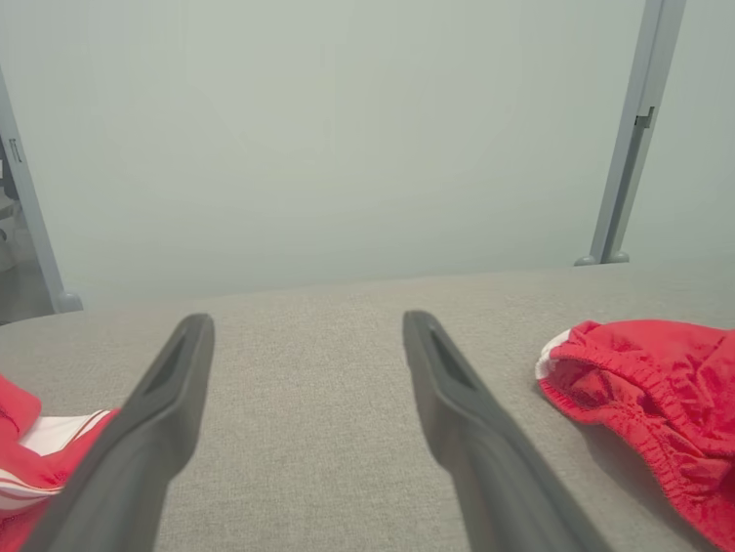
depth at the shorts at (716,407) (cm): 31.7
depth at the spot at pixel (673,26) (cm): 79.8
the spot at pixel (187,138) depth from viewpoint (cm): 72.6
